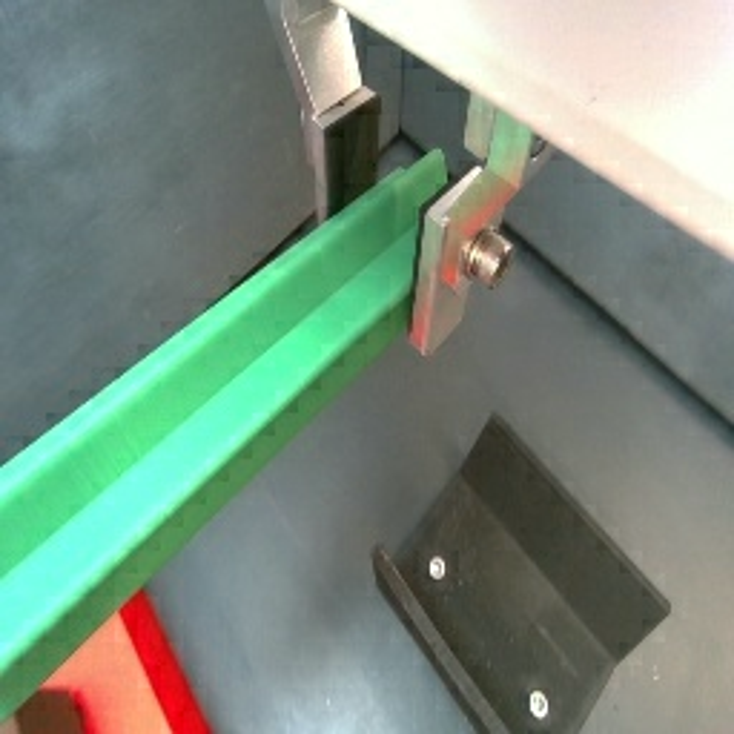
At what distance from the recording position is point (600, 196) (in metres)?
0.329

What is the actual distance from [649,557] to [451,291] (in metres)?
0.239

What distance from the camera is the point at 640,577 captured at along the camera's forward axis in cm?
24.1

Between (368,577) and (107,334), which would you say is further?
(107,334)

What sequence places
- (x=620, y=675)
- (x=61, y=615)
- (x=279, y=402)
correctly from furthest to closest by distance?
(x=620, y=675)
(x=279, y=402)
(x=61, y=615)

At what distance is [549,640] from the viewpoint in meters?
0.260

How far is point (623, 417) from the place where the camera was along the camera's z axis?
313 mm

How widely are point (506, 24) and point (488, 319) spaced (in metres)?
0.290

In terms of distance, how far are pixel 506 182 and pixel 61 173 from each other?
0.313 m

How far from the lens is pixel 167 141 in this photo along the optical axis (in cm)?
33.1

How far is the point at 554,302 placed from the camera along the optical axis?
35.0cm

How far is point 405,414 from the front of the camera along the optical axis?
325 millimetres

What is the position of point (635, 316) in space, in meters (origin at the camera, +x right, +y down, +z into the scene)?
(0.201, -0.029, 0.324)

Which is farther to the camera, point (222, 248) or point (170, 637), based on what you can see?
point (222, 248)

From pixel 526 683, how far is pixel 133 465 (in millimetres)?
239

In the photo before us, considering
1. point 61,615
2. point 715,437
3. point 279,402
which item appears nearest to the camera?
point 61,615

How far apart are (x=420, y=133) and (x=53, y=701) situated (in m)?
0.397

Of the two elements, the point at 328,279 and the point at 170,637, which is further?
the point at 170,637

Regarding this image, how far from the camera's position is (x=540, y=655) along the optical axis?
0.257m

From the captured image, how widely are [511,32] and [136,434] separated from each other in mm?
98

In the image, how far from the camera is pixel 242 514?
307mm

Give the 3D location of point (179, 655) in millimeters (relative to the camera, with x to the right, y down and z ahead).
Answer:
(-112, 133, 277)

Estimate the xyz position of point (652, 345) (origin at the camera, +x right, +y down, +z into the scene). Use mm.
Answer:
(211, -13, 319)
